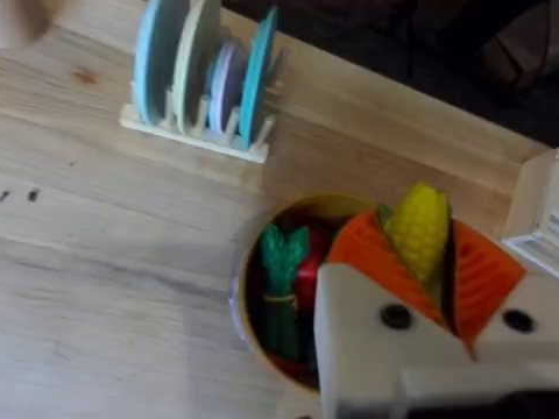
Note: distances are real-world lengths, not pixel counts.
How far do you reckon the spot at pixel <71, 76> is from the spot at pixel <303, 125>?
=> Roughly 209 mm.
Give me the range from the camera to the spot at pixel <92, 196>.
=> Roughly 355 mm.
Please report the distance between the lens and the spot at pixel <226, 179>.
=> Looks like 389 mm.
the depth at the spot at pixel <303, 125>?
=> I'd estimate 428 mm.
What's the camera depth reading for the spot at pixel <143, 231>?
=> It's roughly 358 mm from the lens.
From the camera, how far is the spot at pixel <94, 160>?
=> 363 mm, roughly.
What distance is there between the spot at pixel <204, 153> and the spot at pixel <94, 160>?
=> Around 89 mm.
